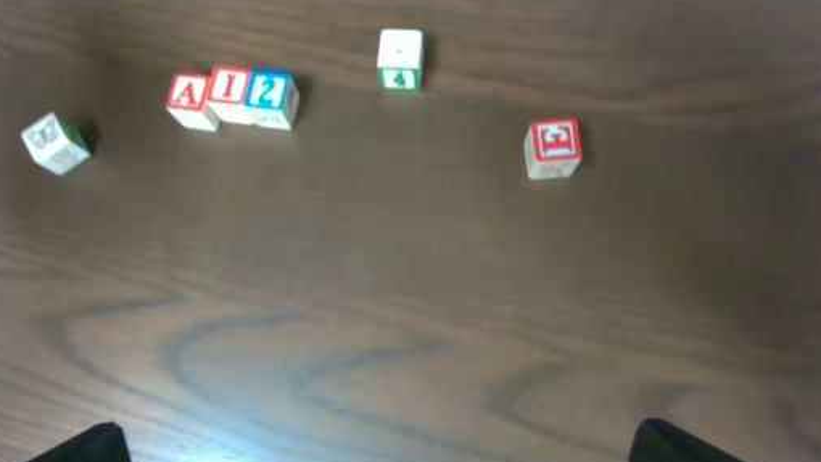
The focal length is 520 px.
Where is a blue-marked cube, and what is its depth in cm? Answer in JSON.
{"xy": [274, 99], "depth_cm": 37.5}
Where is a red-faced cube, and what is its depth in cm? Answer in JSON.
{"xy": [185, 103], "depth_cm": 38.3}
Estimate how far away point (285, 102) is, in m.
0.376
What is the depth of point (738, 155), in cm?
35.9
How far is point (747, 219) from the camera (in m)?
0.349
